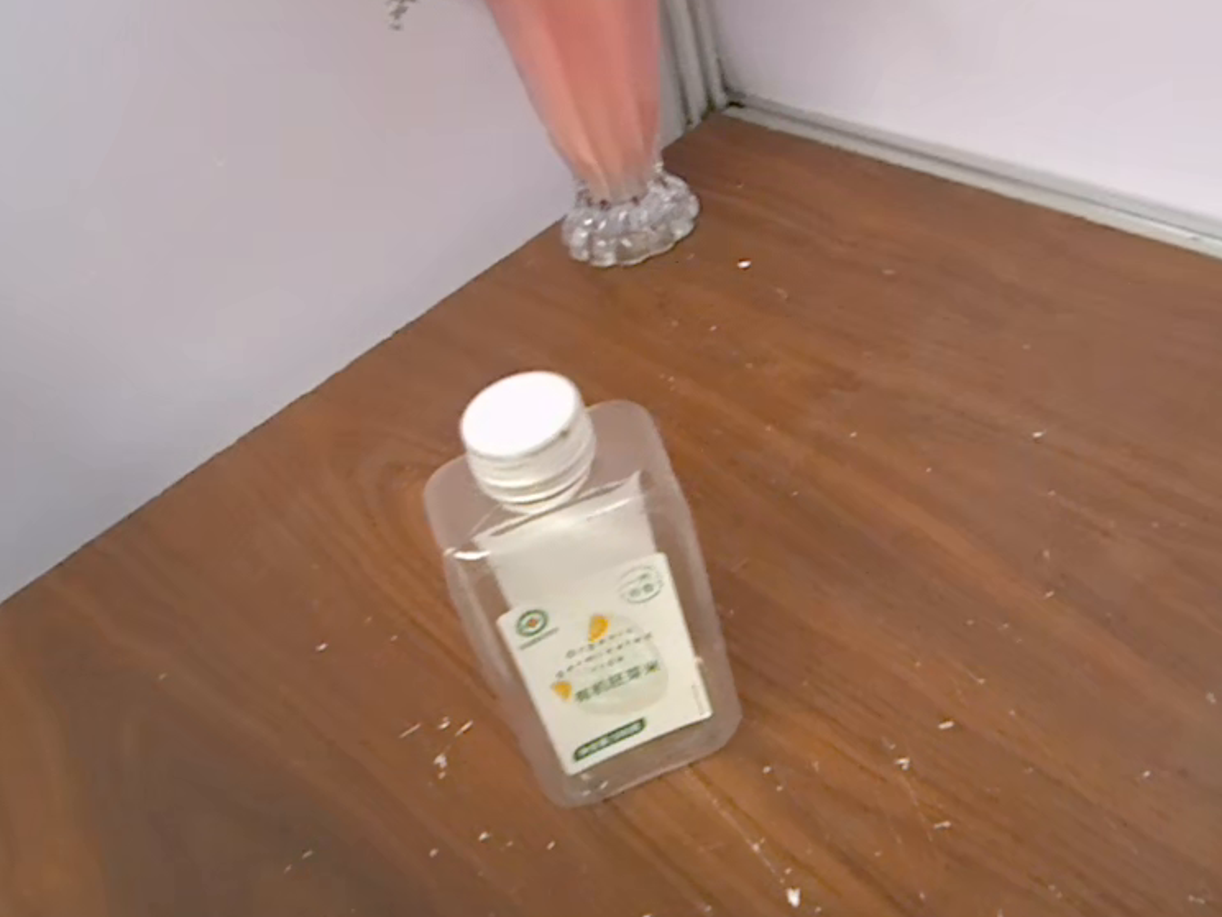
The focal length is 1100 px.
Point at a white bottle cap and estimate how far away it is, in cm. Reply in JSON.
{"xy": [521, 428], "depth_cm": 34.7}
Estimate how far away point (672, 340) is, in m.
0.640
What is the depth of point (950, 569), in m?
0.483
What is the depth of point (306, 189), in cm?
65.7
